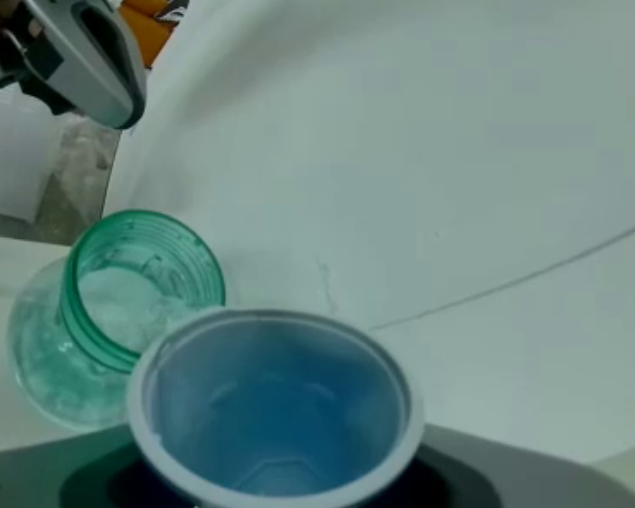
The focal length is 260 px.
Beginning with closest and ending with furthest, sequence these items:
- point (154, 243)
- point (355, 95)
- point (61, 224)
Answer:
point (154, 243) < point (355, 95) < point (61, 224)

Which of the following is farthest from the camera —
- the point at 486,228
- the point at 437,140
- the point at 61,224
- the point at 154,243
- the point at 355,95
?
the point at 61,224

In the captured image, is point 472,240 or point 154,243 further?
point 472,240

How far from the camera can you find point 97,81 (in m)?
0.098

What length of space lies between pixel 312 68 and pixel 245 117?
0.105 metres

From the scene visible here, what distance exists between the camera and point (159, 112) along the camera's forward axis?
627mm

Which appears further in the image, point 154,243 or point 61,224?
point 61,224

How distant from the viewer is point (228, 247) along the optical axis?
0.260 m

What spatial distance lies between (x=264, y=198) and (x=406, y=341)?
178 mm

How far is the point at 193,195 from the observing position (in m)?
0.339

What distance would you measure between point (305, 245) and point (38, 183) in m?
1.151

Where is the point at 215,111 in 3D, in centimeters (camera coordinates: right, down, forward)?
(-15.2, -23.1, 36.9)

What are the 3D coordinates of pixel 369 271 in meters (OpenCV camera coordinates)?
(0.033, 0.011, 0.166)

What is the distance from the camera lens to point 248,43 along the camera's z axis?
14.81 inches

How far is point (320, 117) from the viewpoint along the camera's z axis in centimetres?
22.7

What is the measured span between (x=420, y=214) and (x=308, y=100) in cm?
16.8

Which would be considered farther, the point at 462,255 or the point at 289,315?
the point at 462,255

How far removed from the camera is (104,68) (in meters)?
0.102

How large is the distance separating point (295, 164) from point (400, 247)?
12.6 cm

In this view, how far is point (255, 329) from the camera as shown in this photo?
0.337ft

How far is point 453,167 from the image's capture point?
0.496 ft

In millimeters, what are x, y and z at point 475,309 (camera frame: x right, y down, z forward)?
(82, 26, 125)

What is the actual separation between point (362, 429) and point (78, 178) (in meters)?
1.286
